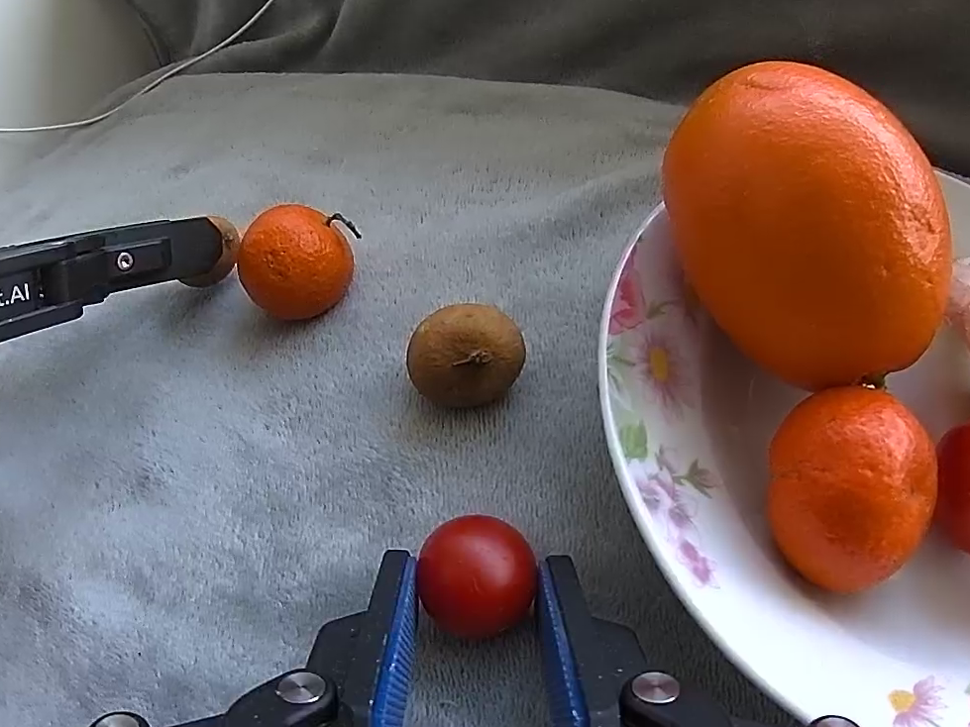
would the red cherry tomato seen at (478,563) be more than 1 cm across
Format: JSON
Answer: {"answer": true}
Camera distance of the floral plate, in centimetres? Format: JSON
Answer: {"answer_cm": 8.9}
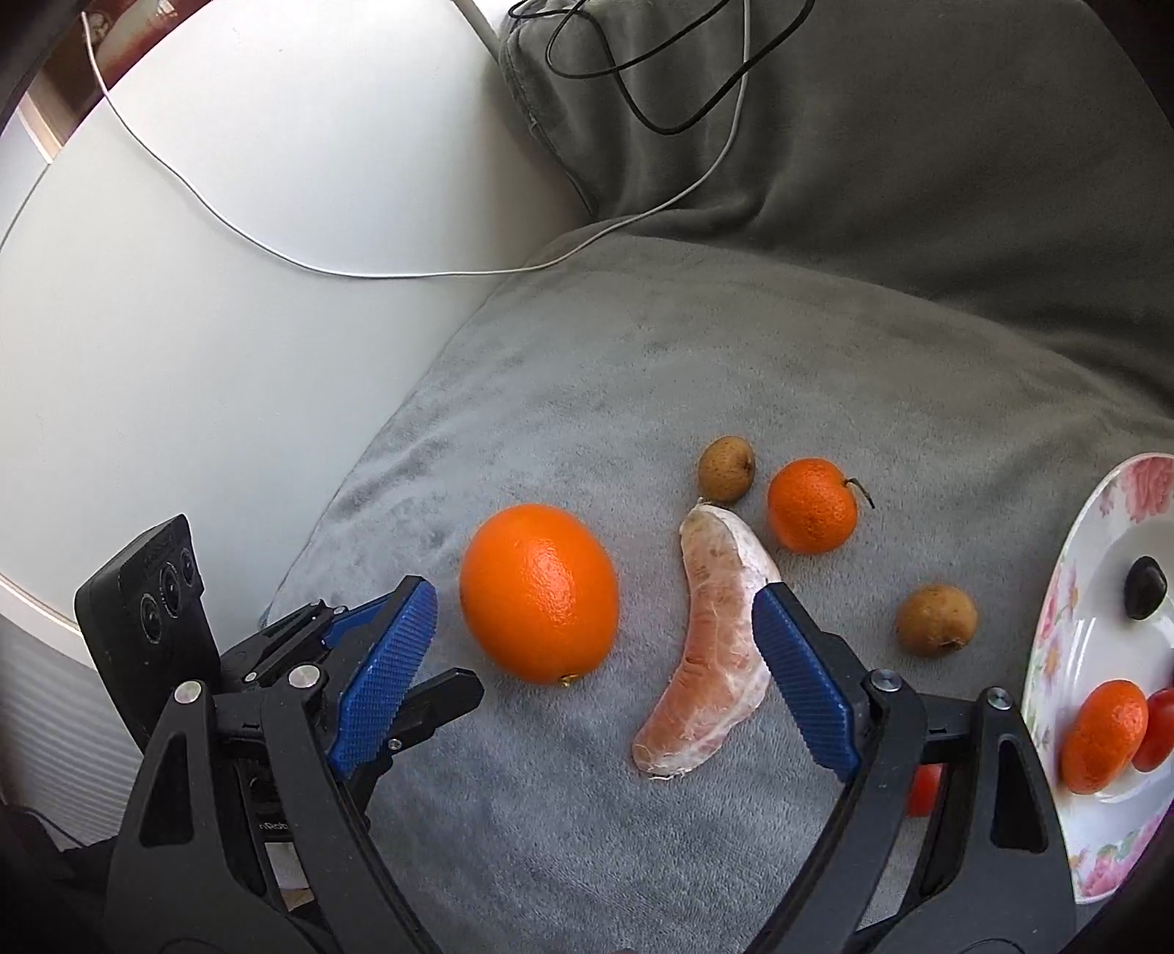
would the large orange seen at (540,591) be more than 10 cm across
Format: JSON
Answer: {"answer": false}
Camera distance of the large orange seen at (540,591), in centimetres? Format: JSON
Answer: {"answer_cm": 15.2}
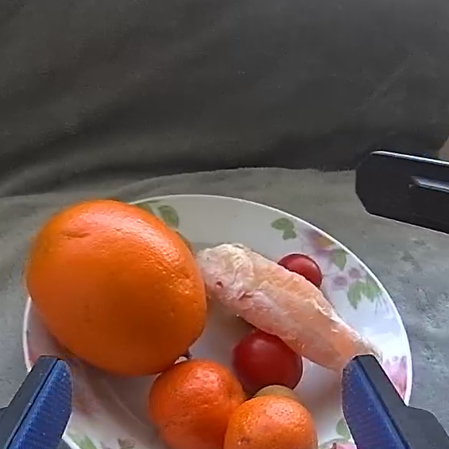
Camera distance of the flowered plate, in centimetres? Format: JSON
Answer: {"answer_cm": 17.7}
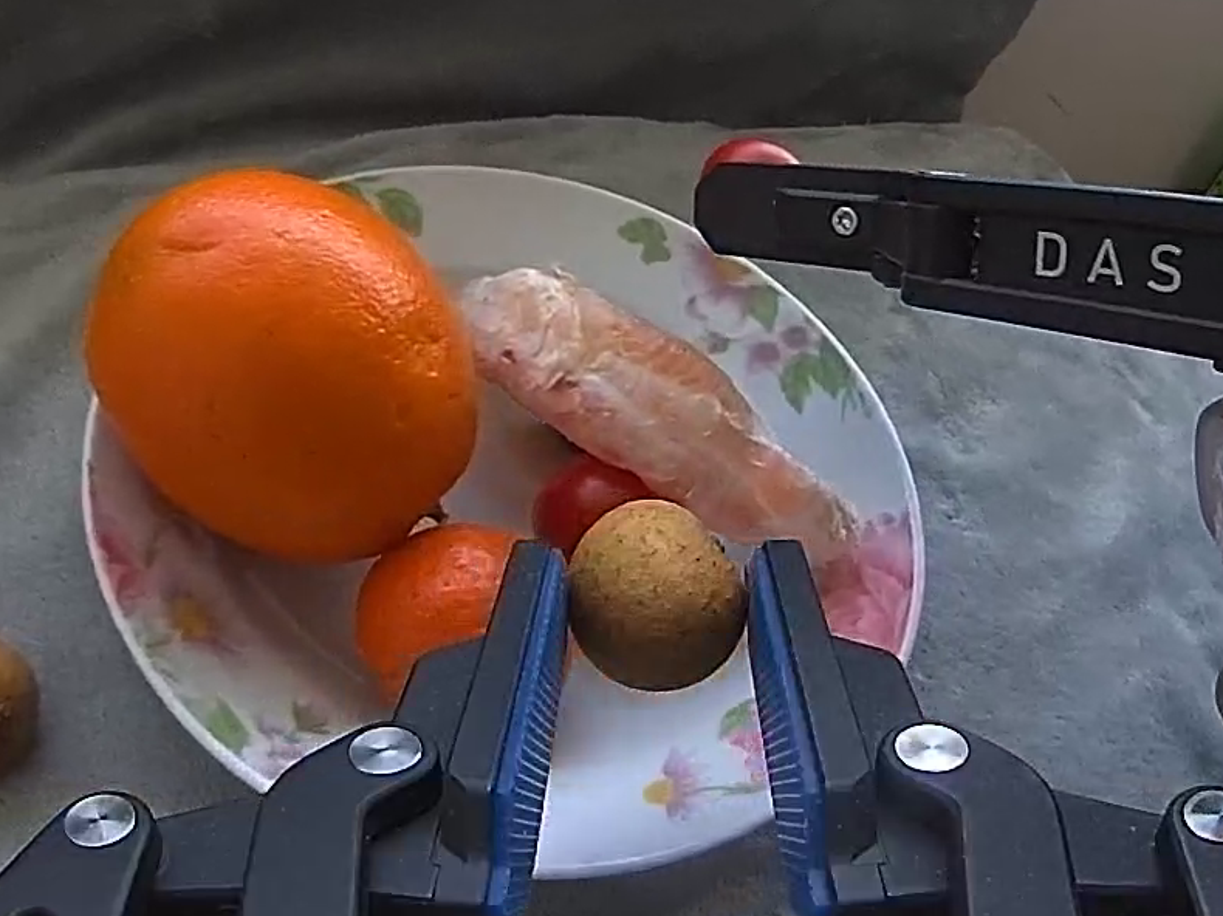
Camera distance of the small brown fruit seen at (655,591), in centimetres? Format: JSON
Answer: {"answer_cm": 12.1}
